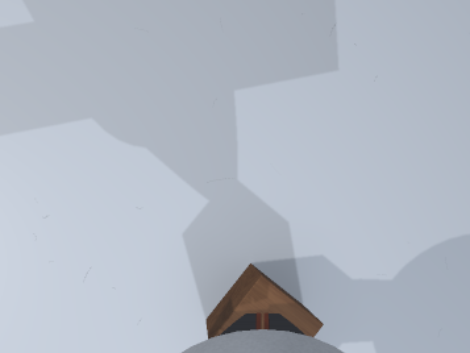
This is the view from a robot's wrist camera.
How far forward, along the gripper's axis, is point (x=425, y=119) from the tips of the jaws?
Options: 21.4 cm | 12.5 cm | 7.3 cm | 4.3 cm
7.3 cm
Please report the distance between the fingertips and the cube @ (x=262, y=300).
1.1 cm.
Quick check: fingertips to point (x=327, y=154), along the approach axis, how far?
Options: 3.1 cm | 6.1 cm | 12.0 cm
6.1 cm
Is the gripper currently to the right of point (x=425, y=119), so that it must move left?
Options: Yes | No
No
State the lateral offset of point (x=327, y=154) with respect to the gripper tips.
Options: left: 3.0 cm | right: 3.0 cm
right: 3.0 cm
